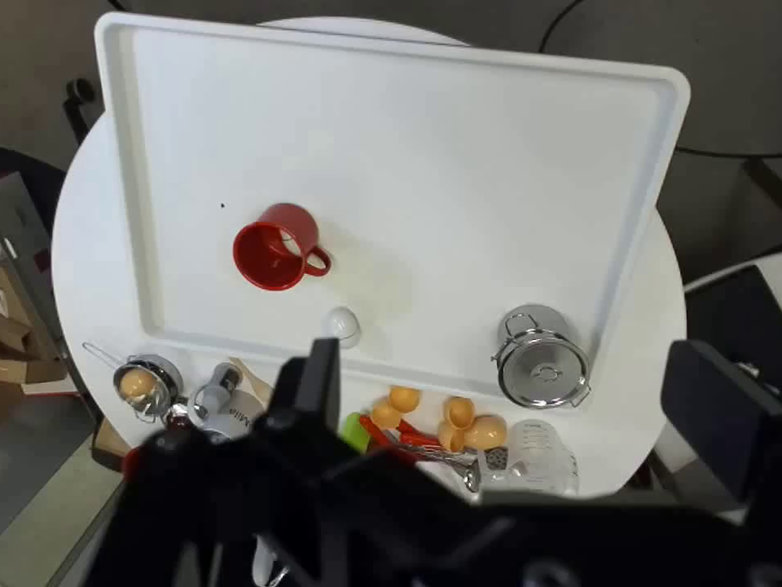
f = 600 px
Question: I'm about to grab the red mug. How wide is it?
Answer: 4.2 in

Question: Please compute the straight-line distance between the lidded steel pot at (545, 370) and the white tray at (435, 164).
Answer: 10.7 in

